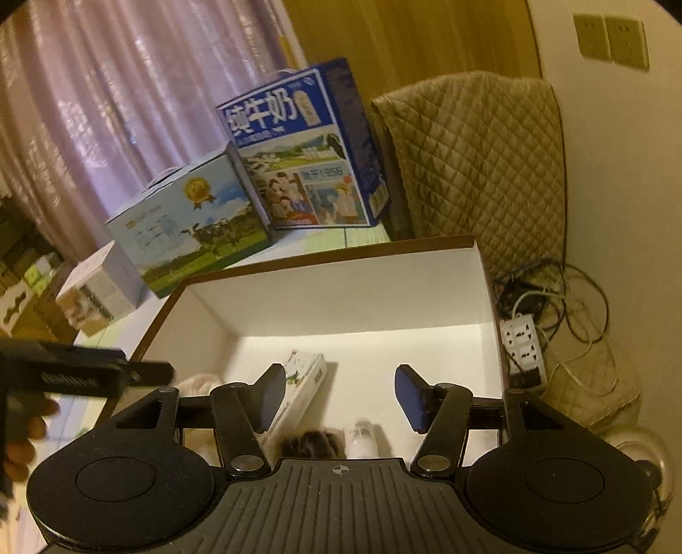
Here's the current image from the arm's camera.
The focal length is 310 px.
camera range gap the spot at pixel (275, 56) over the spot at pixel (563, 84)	0.583 m
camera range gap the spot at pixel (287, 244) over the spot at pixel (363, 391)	0.261 m
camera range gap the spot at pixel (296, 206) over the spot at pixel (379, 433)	0.284 m
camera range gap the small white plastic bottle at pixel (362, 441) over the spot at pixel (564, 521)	0.208 m
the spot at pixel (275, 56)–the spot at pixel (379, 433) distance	1.360 m
